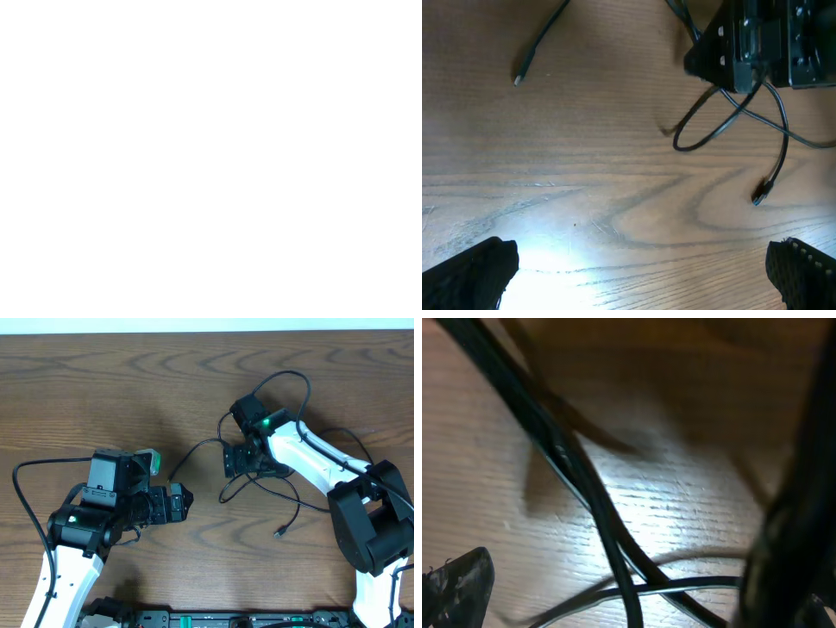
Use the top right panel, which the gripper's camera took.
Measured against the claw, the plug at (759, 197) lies right.
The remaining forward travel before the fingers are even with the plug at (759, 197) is 21.4 cm.
